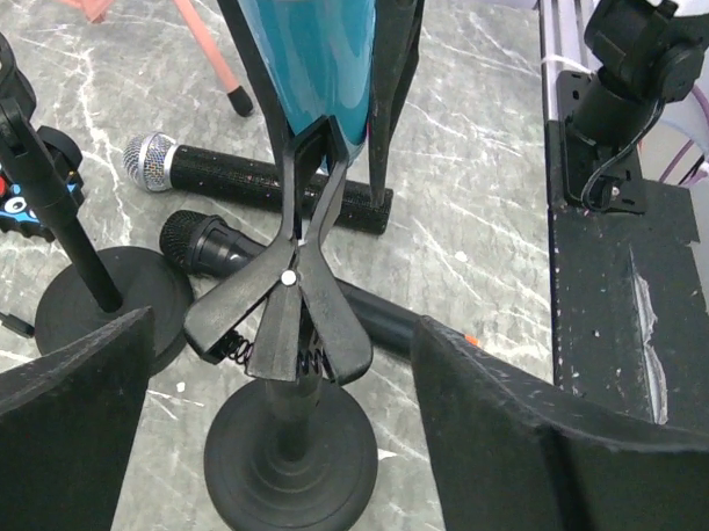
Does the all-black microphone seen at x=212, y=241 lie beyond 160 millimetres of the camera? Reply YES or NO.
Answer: YES.
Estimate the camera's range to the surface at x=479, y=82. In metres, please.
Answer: 0.570 metres.
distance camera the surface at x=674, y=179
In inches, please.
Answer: 19.9 inches.
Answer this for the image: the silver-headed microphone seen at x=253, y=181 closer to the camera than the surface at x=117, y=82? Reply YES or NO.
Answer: YES.
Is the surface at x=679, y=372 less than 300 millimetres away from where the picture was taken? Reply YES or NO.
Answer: NO.
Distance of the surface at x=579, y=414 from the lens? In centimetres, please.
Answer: 8.3 centimetres.
